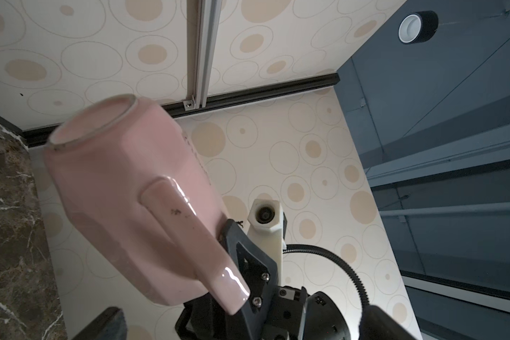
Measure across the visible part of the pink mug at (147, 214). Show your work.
Actual span ≈ 11.8 cm
Endpoints: (88, 107), (194, 298)
Span in the image = sqrt((194 - 88)^2 + (298 - 107)^2) = 218 px
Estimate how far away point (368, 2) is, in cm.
54.4
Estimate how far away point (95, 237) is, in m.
0.126
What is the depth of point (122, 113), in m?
0.115
